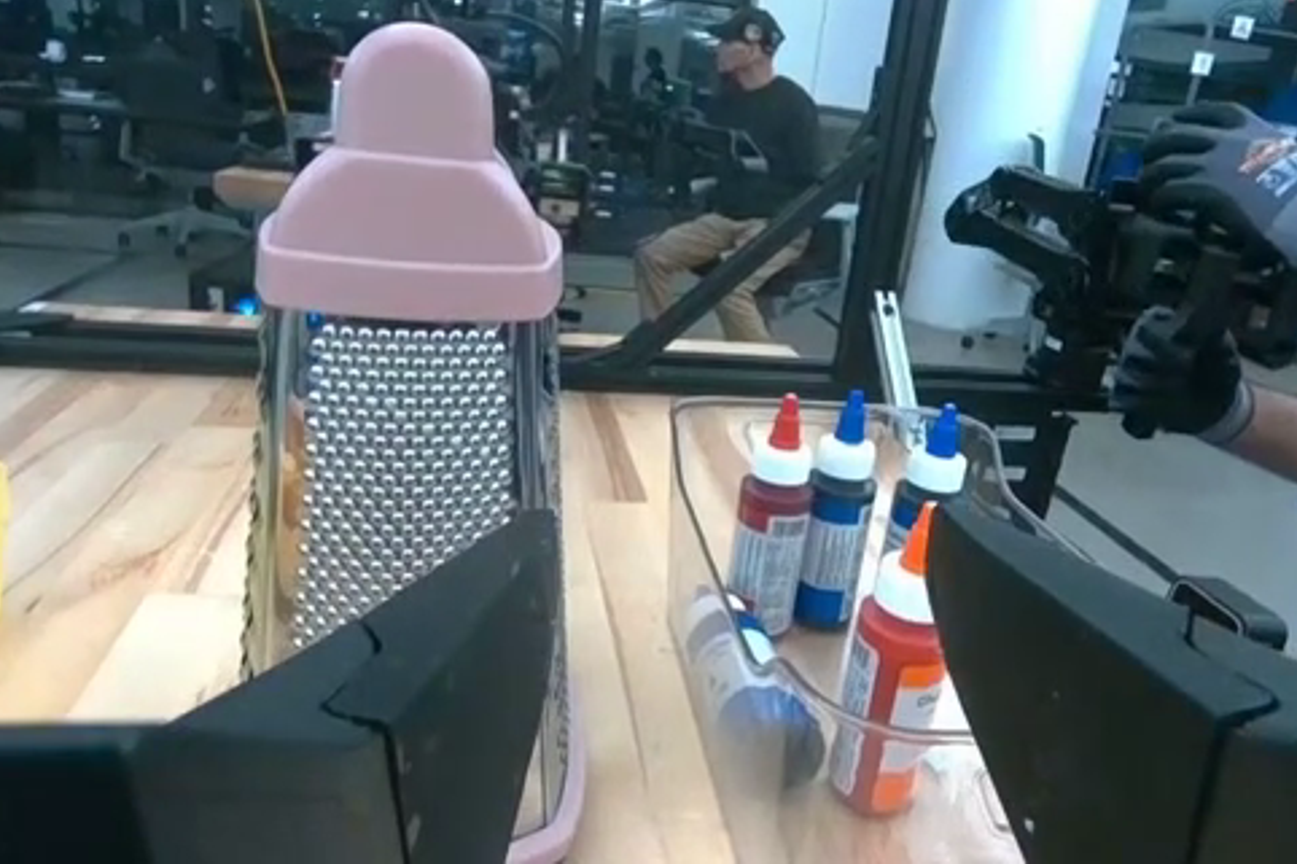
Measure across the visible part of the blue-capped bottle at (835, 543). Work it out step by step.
Actual size ≈ 12.4 cm
Edge pixels: (824, 629), (856, 392)
Size in pixels = √((856 − 824)² + (629 − 392)²) = 239 px
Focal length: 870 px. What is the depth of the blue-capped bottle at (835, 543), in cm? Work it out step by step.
Distance = focal length × actual size / size in pixels = 870 × 12.4 / 239 = 45.1 cm
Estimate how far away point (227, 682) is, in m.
0.358
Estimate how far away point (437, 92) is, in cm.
20.9
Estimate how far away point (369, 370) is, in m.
0.225
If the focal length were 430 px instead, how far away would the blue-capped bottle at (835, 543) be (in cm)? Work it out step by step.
Distance = focal length × actual size / size in pixels = 430 × 12.4 / 239 = 22.3 cm
